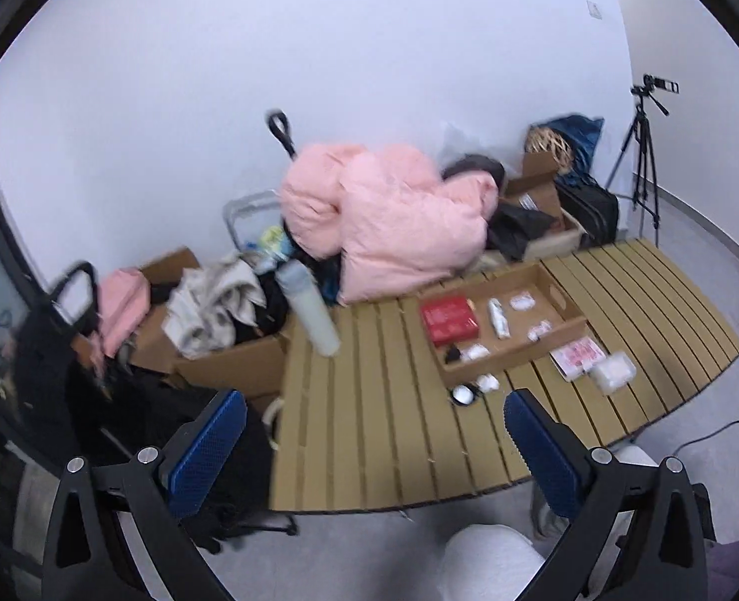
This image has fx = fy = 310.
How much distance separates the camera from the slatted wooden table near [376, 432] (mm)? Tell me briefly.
Somewhere near 517 millimeters.
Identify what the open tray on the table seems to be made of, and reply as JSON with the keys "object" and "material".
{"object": "open tray", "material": "cardboard"}
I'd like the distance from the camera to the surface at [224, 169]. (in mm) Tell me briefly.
Looks like 1029 millimeters.
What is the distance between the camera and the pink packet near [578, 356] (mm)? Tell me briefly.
Maybe 487 millimeters.
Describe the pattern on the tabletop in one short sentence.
The tabletop has parallel slats separated by dark lines.
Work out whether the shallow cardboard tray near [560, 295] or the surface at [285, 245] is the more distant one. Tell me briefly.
That's the surface at [285, 245].
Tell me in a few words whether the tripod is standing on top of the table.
No, it's on the floor.
